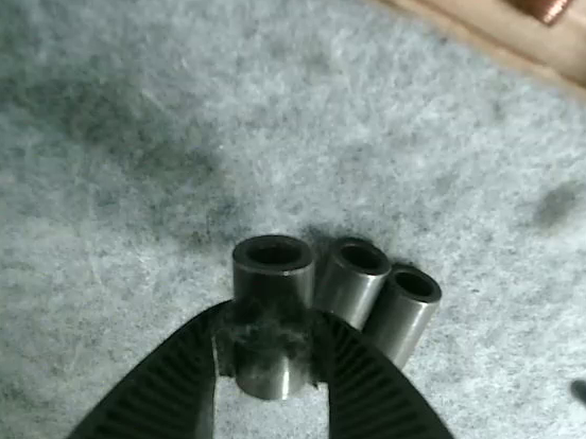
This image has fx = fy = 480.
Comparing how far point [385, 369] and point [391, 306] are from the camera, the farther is point [391, 306].
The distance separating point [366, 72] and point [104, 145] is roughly 0.07 m.
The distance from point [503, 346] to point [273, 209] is 0.09 m.
